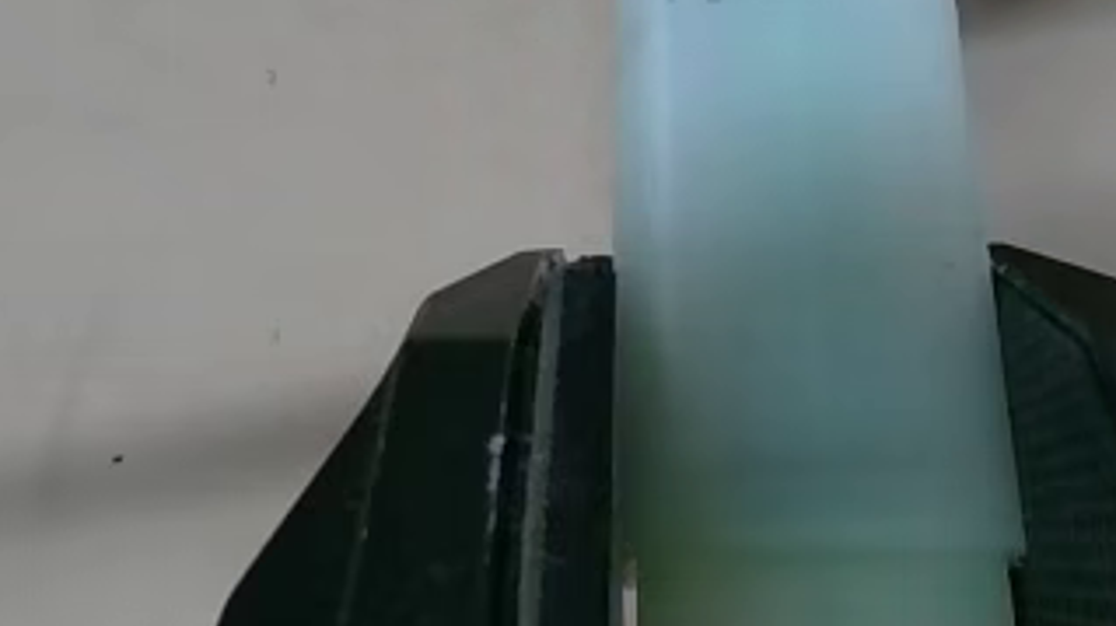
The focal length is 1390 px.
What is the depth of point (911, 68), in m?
0.09
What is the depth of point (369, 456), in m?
0.07
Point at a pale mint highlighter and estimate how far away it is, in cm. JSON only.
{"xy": [816, 466], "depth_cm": 8.1}
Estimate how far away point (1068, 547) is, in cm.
7.3
